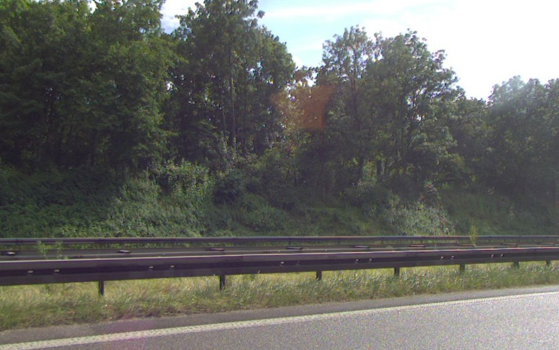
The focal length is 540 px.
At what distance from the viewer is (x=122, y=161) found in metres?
36.3

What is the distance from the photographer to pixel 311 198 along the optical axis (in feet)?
144

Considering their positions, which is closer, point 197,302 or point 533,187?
point 197,302

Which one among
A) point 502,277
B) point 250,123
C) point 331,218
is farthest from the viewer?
point 250,123

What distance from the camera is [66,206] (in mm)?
30817

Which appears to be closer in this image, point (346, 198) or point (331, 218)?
point (331, 218)

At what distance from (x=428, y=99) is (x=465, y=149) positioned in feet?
48.7

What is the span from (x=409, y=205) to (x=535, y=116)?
1903 cm

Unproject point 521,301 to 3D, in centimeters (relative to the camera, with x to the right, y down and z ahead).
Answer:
(408, 206, 930)

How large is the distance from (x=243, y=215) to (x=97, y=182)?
10.1 metres

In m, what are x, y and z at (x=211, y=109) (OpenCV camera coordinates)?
(-6.62, -6.03, 51.66)

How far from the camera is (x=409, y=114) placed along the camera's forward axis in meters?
52.0

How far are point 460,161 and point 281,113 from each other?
1888 cm

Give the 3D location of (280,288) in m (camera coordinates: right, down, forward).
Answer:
(0.02, 1.73, 8.51)

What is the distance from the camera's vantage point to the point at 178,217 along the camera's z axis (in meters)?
34.1

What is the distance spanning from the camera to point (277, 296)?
8.28m

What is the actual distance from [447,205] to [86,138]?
3446 centimetres

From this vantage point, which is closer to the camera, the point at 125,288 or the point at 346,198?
the point at 125,288

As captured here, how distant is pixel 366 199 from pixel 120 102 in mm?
23108

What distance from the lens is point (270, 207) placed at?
39210 mm

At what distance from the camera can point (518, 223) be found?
54.7 m

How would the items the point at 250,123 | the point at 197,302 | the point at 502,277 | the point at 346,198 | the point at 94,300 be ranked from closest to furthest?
the point at 94,300, the point at 197,302, the point at 502,277, the point at 346,198, the point at 250,123

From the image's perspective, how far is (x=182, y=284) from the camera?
8.46m
